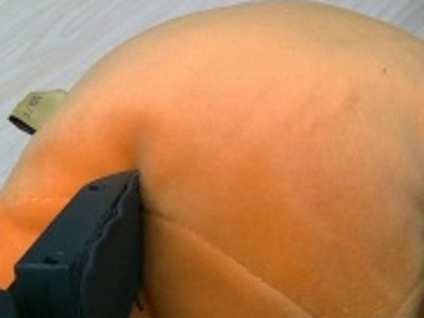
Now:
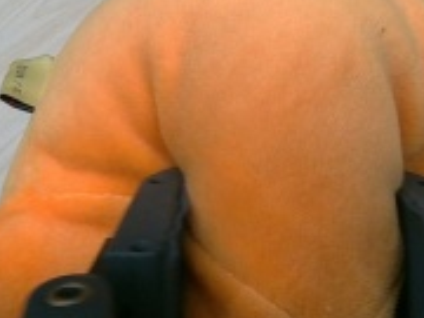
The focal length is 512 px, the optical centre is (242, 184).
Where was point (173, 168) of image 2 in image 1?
moved
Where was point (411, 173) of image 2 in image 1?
moved
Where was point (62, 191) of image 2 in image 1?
hidden
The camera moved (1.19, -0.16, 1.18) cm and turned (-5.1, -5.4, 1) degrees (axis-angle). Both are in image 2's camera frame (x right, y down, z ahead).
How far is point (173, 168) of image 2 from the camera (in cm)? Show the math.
Same point in image 1: it moved, so can't triangulate
Depth ≈ 10.2 cm
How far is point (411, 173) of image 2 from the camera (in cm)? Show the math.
Same point in image 1: it moved, so can't triangulate
Depth ≈ 10.0 cm
